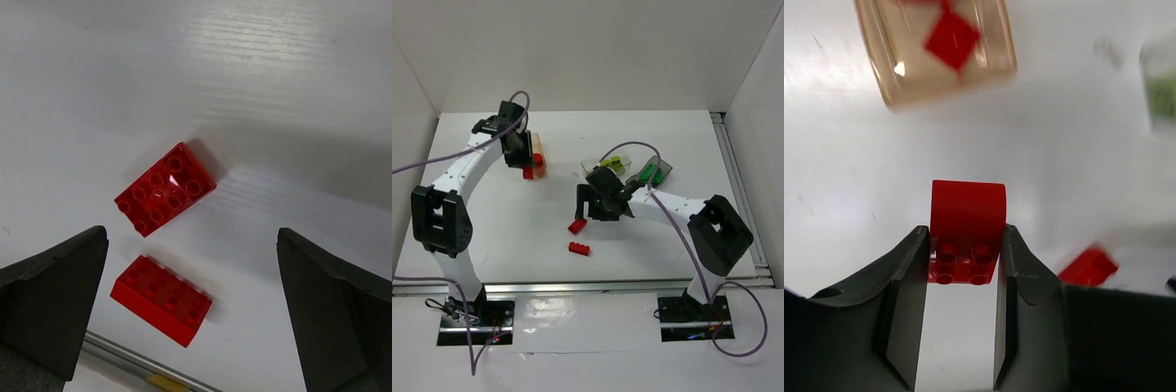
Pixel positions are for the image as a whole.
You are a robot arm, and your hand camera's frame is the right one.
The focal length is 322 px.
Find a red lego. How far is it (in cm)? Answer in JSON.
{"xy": [967, 233], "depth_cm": 13.4}
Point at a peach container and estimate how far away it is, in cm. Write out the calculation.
Pixel: (989, 75)
Opposite edges: (868, 56), (1010, 28)
Apparent size = sqrt((1010 - 868)^2 + (56 - 28)^2) = 145 px
Real size: about 10.8 cm
Depth = focal length * real size / apparent size = 322 * 10.8 / 145 = 24.0 cm
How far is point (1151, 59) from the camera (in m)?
0.263
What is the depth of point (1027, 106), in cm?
26.4
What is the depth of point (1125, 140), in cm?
28.8
